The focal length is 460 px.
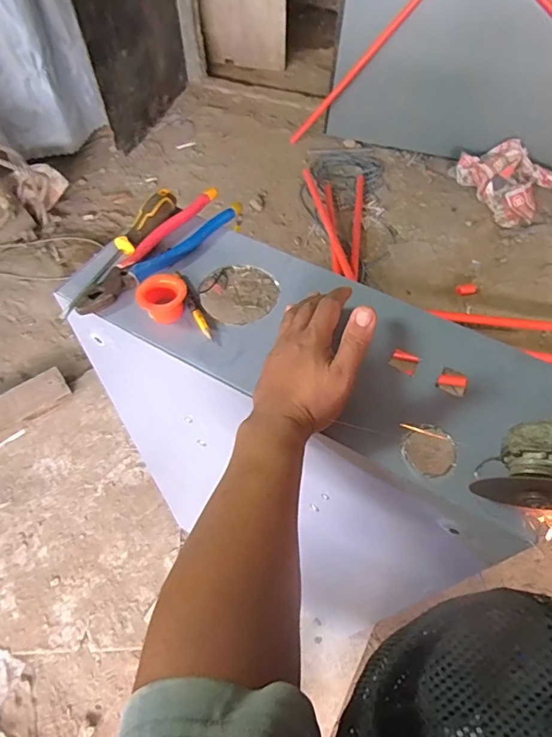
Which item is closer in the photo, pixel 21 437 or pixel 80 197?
pixel 21 437

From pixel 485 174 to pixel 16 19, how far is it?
2.33 m

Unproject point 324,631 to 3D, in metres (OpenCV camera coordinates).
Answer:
(0.130, 0.700, 1.225)

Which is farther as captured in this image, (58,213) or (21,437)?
(58,213)

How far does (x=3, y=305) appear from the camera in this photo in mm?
1811

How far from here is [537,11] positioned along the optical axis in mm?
2091

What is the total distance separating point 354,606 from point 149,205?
114.1cm

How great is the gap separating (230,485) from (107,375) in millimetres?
404

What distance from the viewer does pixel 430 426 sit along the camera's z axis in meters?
0.45

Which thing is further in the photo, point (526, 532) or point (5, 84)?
point (5, 84)

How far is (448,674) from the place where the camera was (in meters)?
0.23

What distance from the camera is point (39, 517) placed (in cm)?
137.2

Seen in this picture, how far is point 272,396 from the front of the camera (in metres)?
0.41

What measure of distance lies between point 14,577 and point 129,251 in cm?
113.8

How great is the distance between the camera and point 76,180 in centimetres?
244.8

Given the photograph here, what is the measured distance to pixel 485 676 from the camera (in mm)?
229

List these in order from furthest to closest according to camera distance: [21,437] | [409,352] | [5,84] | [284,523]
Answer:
1. [5,84]
2. [21,437]
3. [409,352]
4. [284,523]

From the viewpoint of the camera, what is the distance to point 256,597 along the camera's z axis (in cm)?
27.1

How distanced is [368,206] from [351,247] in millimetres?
323

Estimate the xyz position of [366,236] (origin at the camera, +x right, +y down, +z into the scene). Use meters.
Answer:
(0.426, -0.624, 2.180)

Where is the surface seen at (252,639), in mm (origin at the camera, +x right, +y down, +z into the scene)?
(-13, 147, 251)

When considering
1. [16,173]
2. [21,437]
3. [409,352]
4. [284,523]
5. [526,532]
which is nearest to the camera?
[284,523]

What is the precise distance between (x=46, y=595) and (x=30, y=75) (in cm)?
236.8
